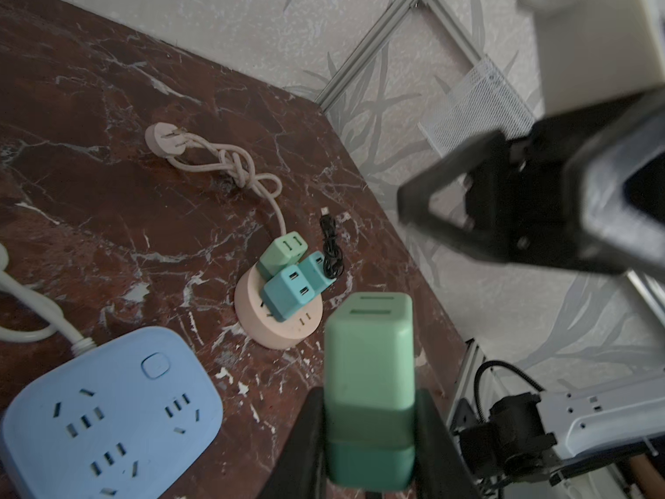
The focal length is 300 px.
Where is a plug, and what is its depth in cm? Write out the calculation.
Position in the image: (368, 363)
Edges: (323, 392), (415, 392)
Apparent size = 415 − 323 = 92 px
Actual size ≈ 2.6 cm
Depth = focal length × actual size ÷ apparent size = 300 × 2.6 ÷ 92 = 8.5 cm
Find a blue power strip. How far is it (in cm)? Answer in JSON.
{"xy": [109, 412], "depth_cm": 18.6}
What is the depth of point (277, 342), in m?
0.317
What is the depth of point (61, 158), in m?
0.270
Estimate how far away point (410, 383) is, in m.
0.083
